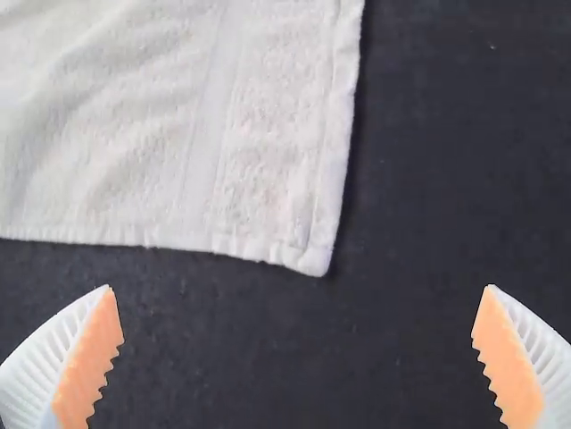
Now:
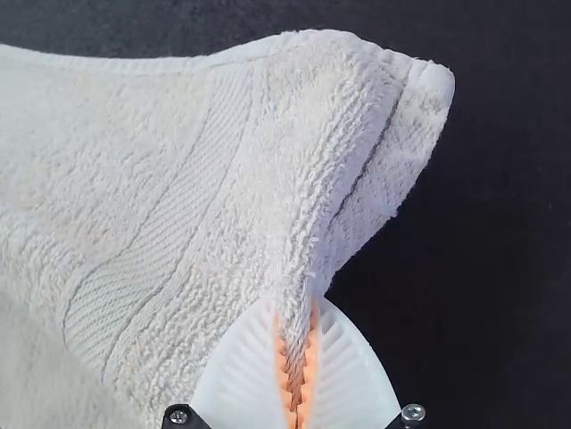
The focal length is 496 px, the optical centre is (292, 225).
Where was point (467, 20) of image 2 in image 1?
out of view
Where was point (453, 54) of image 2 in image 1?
out of view
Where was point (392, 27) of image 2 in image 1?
out of view
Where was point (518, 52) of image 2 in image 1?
out of view
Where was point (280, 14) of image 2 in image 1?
out of view
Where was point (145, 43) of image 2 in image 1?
out of view
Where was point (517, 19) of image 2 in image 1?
out of view
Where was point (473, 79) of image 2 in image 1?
out of view
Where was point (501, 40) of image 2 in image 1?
out of view
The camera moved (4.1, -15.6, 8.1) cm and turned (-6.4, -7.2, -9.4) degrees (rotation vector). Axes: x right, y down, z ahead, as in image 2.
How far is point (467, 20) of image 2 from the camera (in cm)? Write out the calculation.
Same point in image 1: out of view, so can't triangulate
Depth by eye ≈ 17.8 cm
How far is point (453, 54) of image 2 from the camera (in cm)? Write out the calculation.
Same point in image 1: out of view, so can't triangulate
Depth by eye ≈ 17.7 cm
